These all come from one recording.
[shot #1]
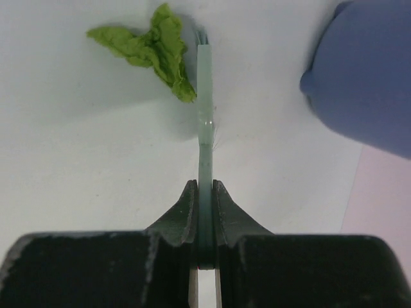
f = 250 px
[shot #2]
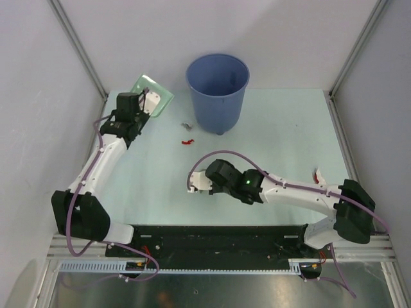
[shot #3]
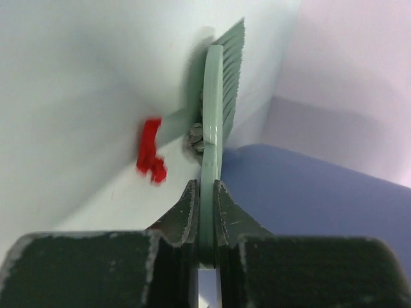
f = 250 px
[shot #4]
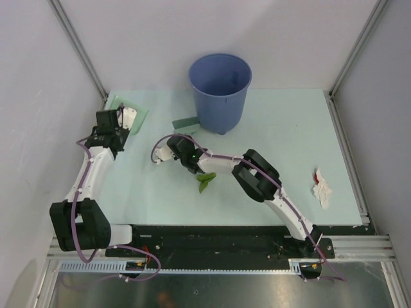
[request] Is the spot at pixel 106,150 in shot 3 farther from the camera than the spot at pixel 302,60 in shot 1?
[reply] no
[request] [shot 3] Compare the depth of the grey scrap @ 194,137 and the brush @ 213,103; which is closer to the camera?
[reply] the brush
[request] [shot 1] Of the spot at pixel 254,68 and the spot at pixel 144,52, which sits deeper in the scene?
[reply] the spot at pixel 254,68
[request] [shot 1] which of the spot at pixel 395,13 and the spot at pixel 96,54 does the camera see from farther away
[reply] the spot at pixel 395,13
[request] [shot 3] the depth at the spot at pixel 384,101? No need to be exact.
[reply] 14 inches
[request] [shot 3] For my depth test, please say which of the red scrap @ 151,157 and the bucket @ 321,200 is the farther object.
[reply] the bucket
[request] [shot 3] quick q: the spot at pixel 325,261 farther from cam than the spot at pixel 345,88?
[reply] no
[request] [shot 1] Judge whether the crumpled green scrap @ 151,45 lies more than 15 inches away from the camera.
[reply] no
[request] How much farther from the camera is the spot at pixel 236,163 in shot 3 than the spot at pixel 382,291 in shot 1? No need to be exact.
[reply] 9 inches
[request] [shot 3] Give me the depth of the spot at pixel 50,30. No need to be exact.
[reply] 3 inches
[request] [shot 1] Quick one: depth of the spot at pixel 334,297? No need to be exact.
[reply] 1 inch
